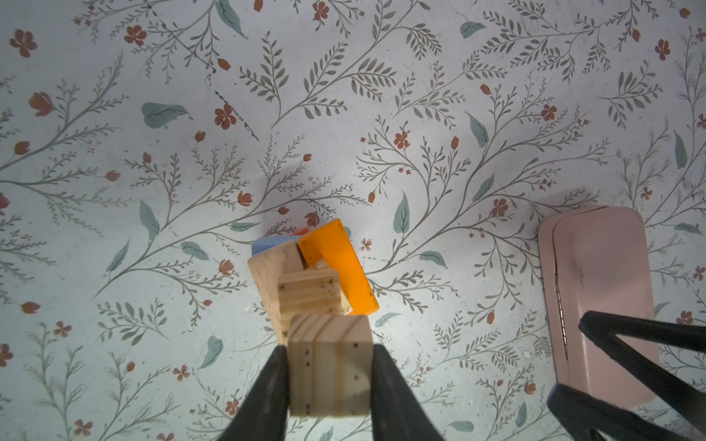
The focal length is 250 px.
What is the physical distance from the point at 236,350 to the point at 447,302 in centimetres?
18.6

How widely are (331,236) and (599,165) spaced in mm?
268

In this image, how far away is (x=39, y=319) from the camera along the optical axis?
187 millimetres

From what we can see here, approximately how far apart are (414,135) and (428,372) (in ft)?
0.650

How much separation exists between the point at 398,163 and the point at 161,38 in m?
0.201

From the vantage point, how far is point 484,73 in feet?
0.697

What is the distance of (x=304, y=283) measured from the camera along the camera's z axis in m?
0.116

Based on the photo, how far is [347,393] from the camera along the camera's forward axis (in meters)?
0.083

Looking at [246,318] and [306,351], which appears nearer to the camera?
[306,351]

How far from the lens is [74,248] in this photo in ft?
0.612

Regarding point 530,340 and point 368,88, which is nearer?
point 368,88

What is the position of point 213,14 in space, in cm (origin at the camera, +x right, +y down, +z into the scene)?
(-9.0, -14.4, 18.7)

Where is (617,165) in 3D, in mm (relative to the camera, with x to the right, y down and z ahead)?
(267, -46, 232)

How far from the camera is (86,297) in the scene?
0.622 ft

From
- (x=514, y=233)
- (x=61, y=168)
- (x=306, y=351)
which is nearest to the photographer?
(x=306, y=351)

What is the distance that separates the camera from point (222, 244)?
0.198m

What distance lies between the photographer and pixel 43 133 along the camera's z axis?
18.0 centimetres

